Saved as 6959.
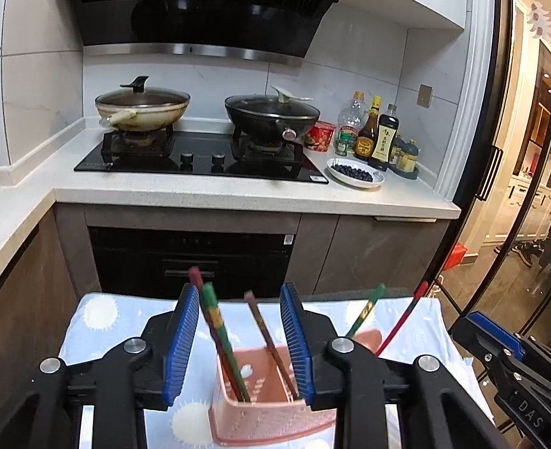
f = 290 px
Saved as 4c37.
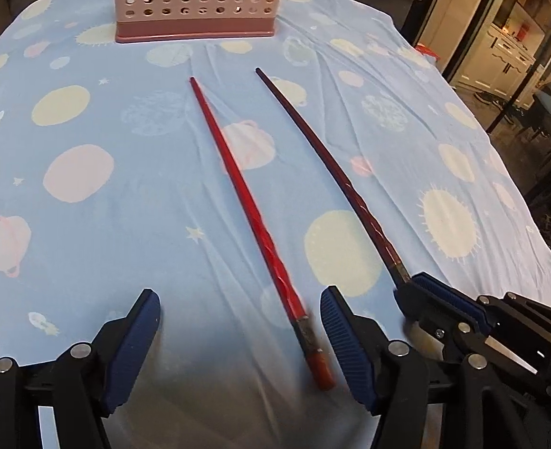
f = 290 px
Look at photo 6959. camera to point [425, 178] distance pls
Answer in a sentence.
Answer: The estimated depth of point [425, 178] from the camera is 1.121 m.
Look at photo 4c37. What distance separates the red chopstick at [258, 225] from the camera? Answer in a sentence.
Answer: The estimated depth of the red chopstick at [258, 225] from the camera is 0.163 m.
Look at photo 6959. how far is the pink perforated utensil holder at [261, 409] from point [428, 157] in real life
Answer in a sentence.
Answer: The Euclidean distance from point [428, 157] to the pink perforated utensil holder at [261, 409] measures 1.183 m.
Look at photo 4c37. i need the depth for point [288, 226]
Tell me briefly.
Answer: Point [288, 226] has a depth from the camera of 0.169 m.
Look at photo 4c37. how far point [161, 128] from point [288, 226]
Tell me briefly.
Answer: The distance from point [161, 128] to point [288, 226] is 0.109 m.
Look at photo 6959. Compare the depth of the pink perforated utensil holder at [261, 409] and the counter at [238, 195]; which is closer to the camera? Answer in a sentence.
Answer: Measured from the camera, the closer of the pink perforated utensil holder at [261, 409] and the counter at [238, 195] is the pink perforated utensil holder.
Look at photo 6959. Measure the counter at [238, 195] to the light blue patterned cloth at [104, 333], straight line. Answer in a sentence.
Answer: Taking depth into account, the counter at [238, 195] and the light blue patterned cloth at [104, 333] are 0.455 m apart.
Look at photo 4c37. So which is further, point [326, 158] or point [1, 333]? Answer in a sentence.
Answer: Between point [326, 158] and point [1, 333], the object deeper in the scene is point [326, 158].
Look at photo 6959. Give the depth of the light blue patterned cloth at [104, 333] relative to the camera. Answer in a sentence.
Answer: The distance from the camera to the light blue patterned cloth at [104, 333] is 0.370 m.
